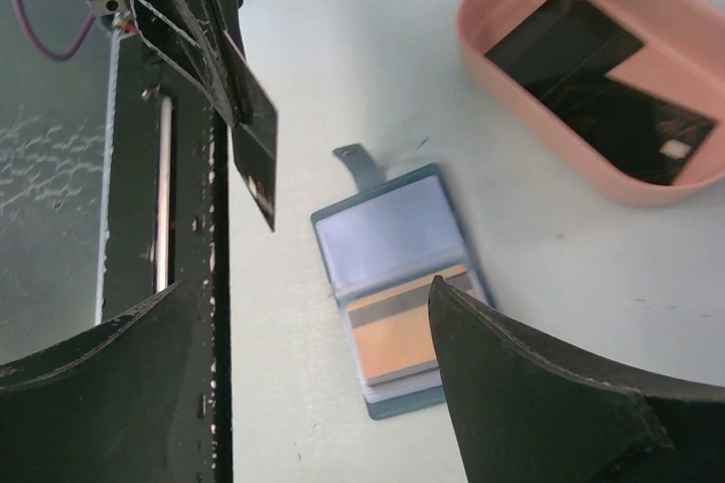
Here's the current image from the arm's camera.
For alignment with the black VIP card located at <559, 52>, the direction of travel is right.
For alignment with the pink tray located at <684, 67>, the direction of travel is right.
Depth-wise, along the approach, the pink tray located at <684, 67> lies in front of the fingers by 178 mm.
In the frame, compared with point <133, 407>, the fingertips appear higher.
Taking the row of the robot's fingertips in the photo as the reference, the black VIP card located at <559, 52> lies above it.
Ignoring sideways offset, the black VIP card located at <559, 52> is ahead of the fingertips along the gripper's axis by 210 mm.
